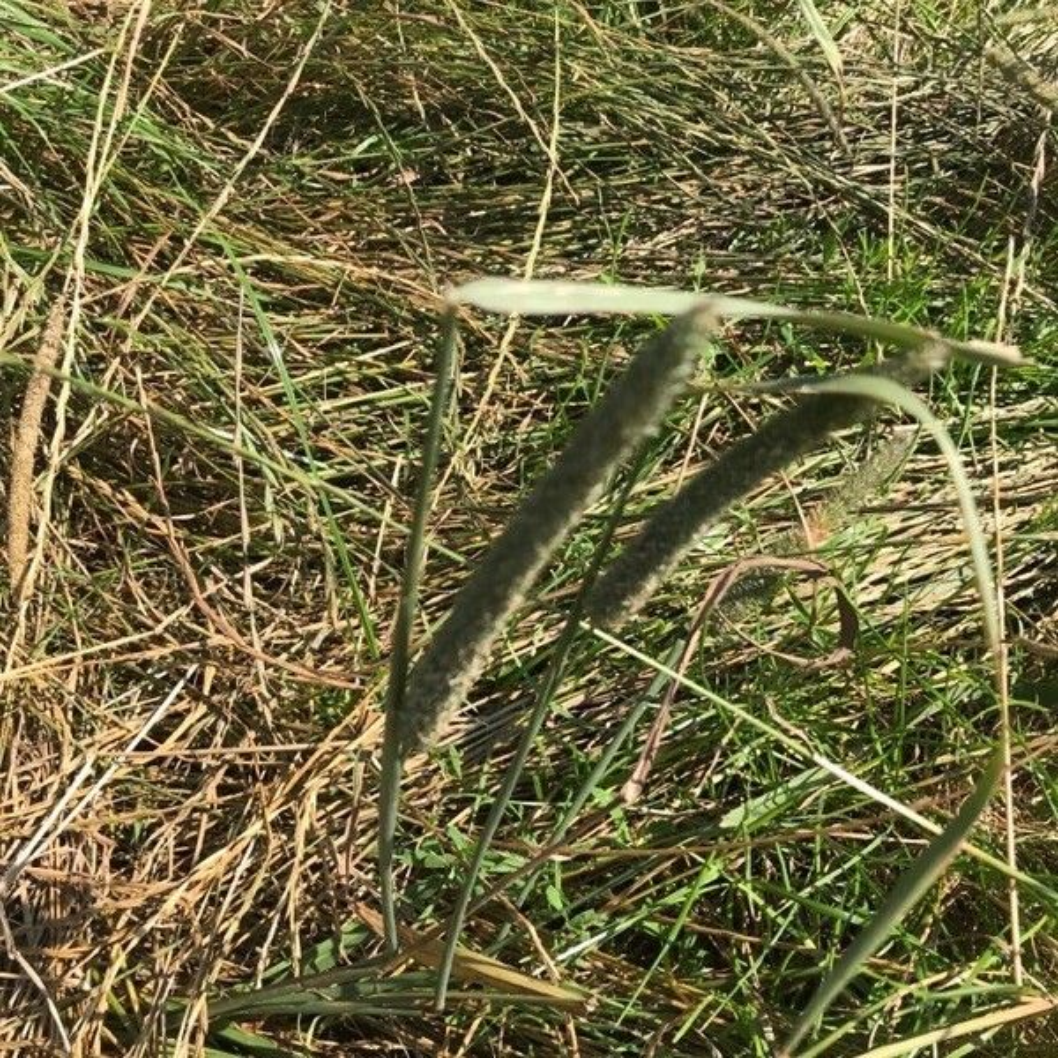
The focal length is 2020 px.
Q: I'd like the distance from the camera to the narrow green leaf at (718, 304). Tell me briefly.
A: Roughly 34.6 cm.
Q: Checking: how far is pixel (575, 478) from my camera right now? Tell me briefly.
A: 37.2 cm from the camera.
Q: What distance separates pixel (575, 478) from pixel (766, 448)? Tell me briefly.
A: 4.5 cm
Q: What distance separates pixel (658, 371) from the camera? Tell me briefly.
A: The camera is 34.8 cm from pixel (658, 371).
